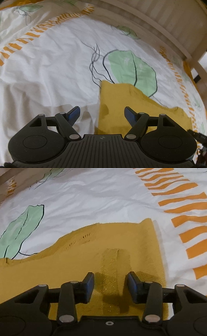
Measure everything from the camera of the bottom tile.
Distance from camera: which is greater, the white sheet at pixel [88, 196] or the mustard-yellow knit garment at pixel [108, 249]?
the white sheet
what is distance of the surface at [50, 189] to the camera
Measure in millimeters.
468 millimeters
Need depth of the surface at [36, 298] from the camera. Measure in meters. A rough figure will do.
0.07 meters
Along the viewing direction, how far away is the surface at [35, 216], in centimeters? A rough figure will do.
35 centimeters
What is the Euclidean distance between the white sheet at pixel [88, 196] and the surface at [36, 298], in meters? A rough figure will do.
0.28 meters
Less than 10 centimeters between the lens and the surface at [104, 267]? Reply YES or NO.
NO
